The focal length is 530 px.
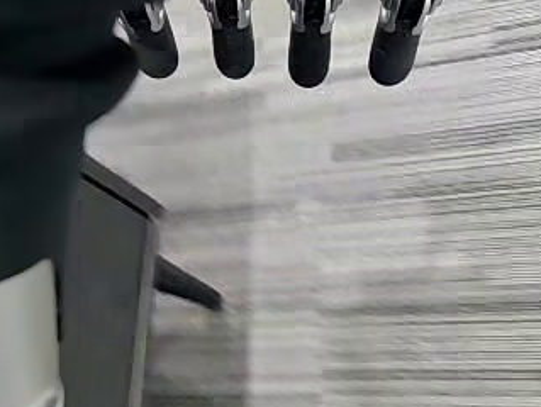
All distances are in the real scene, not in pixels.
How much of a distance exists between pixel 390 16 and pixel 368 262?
0.519 metres

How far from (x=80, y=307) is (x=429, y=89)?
1.734 ft

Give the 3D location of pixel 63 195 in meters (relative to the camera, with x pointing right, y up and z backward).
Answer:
(-0.029, 0.001, -0.074)

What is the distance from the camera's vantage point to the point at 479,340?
0.579m

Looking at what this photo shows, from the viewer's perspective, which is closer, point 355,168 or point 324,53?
point 324,53

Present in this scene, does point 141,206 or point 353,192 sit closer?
point 141,206

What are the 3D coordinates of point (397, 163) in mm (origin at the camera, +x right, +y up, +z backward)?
(163, 51, -686)

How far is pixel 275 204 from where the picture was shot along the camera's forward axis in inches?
28.47

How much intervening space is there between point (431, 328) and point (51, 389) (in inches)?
22.42

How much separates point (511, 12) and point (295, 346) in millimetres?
519

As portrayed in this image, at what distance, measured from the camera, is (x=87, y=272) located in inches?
15.18

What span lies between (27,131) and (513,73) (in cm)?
71.9

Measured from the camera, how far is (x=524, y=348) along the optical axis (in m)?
0.564

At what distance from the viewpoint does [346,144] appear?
718 millimetres

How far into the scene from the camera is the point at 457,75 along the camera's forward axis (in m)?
0.704

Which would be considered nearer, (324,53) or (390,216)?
(324,53)

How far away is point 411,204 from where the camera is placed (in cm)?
66.0

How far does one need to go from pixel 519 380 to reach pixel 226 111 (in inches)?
20.66

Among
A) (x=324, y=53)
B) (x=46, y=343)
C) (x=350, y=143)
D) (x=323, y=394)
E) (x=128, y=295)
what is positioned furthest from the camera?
(x=350, y=143)

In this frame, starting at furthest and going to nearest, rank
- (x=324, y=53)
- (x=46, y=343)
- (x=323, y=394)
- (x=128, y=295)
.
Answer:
(x=323, y=394), (x=128, y=295), (x=324, y=53), (x=46, y=343)

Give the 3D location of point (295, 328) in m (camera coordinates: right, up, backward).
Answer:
(0.031, -0.152, -0.654)

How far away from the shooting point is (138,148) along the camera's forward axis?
2.809 ft

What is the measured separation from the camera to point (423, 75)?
719 mm
